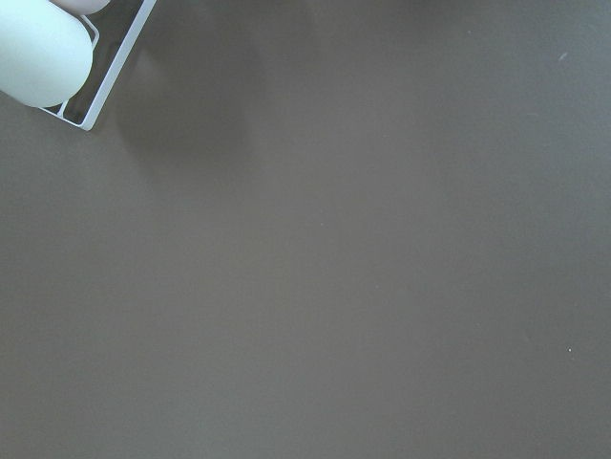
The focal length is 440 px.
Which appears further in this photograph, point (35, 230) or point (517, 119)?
point (35, 230)

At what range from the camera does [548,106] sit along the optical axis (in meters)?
0.378

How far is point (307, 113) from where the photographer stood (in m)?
0.394

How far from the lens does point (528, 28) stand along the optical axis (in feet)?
1.255

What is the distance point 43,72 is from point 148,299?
19.9 centimetres

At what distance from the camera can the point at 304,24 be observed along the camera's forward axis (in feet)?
1.305

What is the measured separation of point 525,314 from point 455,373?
7.7 cm

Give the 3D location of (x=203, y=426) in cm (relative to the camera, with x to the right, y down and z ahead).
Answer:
(-9.0, 17.0, 39.0)

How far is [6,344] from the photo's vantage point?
0.407m

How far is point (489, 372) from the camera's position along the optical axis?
373 mm

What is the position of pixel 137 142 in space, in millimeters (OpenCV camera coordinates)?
(-153, -81, 405)

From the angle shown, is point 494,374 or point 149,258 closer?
point 494,374

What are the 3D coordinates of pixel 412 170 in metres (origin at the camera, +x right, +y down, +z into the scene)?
(0.093, -0.053, 0.385)

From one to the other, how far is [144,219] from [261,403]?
0.193m

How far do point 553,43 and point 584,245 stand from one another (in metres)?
0.175

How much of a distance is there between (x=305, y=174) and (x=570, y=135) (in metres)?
0.228

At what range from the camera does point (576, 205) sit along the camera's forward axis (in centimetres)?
37.3

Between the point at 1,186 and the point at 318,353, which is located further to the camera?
the point at 1,186

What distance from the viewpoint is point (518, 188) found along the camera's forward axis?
1.238ft

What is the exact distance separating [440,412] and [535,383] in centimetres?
8.2

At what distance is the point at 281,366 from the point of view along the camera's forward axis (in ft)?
1.269
